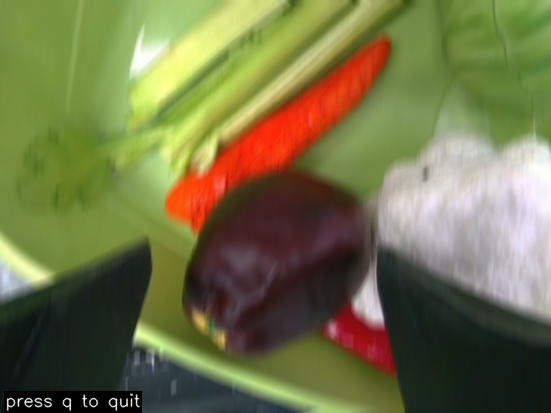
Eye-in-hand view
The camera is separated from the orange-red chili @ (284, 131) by 19.5 cm.
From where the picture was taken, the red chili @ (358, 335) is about 20.3 cm away.
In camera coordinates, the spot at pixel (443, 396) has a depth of 9.0 cm.
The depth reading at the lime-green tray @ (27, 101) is 15.9 cm.
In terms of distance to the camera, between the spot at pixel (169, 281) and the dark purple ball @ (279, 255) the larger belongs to the spot at pixel (169, 281).
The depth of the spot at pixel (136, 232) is 21.2 cm.
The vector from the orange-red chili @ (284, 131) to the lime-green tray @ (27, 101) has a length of 11.4 cm.
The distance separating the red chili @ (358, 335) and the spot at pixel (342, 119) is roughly 11.9 cm.
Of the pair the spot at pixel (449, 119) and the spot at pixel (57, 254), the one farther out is the spot at pixel (449, 119).
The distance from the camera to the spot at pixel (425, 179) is 17.0 cm.
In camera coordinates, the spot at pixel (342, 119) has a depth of 21.7 cm.
